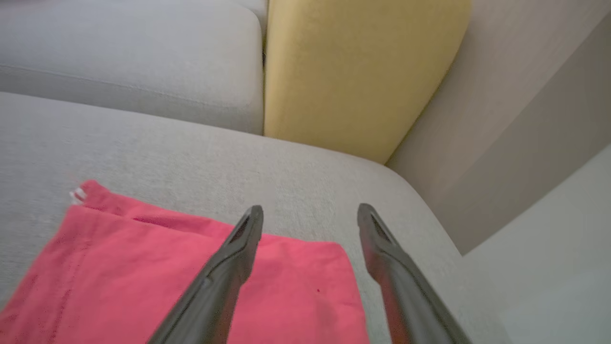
camera depth of pixel x=161, y=105 = 42.3 cm
pixel x=545, y=15 camera depth = 29.2 cm
greater camera distance (pixel x=100, y=21, pixel x=470, y=116) = pixel x=100, y=21
